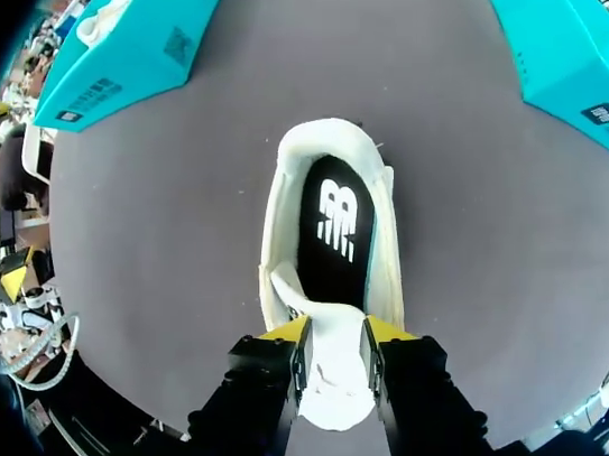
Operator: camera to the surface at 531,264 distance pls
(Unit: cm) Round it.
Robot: 17 cm
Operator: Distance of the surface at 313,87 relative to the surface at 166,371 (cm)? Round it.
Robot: 45 cm
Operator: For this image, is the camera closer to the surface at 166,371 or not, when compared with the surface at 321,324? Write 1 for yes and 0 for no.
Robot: 0
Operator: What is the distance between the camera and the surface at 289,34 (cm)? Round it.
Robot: 20 cm
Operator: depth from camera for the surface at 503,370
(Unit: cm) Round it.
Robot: 19 cm
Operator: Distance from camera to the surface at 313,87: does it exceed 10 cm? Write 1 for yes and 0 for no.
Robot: 1
